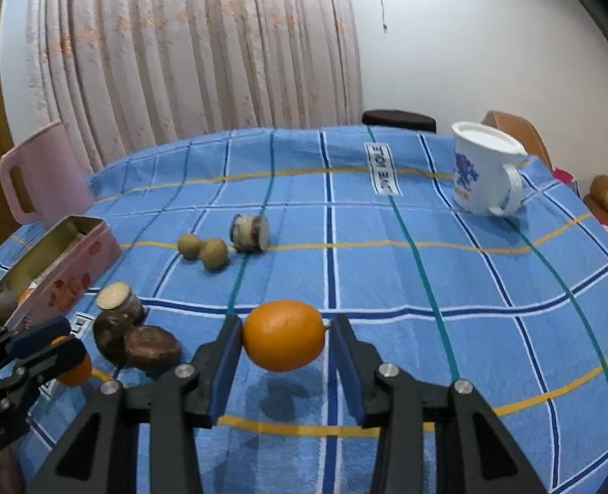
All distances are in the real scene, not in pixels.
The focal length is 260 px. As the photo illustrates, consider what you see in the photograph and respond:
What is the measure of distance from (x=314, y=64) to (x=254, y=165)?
6.026 ft

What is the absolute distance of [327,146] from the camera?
351 millimetres

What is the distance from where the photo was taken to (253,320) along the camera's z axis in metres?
0.112

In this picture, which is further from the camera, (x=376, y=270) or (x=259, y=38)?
(x=259, y=38)

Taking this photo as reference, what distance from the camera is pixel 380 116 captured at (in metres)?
1.783

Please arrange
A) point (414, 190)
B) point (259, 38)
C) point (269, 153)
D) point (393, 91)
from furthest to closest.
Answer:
1. point (393, 91)
2. point (259, 38)
3. point (269, 153)
4. point (414, 190)

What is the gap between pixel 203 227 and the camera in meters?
0.279

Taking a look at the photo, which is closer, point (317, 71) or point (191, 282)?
point (191, 282)

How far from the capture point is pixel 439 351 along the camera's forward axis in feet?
0.462

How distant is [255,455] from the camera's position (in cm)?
9.9

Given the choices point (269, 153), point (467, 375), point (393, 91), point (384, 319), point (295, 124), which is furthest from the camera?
point (393, 91)

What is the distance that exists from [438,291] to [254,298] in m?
0.143

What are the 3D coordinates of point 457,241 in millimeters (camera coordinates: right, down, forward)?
(155, -7, 229)

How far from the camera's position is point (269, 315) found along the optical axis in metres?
0.111

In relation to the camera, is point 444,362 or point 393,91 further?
point 393,91

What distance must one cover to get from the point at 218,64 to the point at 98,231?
1.323 meters

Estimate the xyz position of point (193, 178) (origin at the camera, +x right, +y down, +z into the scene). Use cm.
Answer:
(-17.7, -11.4, 38.6)

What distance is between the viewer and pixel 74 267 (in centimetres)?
19.0

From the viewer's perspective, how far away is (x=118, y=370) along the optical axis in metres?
0.136

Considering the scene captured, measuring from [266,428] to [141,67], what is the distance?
132.6 cm

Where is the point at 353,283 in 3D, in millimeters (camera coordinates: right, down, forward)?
(38, 27, 195)

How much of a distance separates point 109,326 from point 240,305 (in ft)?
0.327

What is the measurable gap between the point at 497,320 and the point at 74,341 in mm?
287
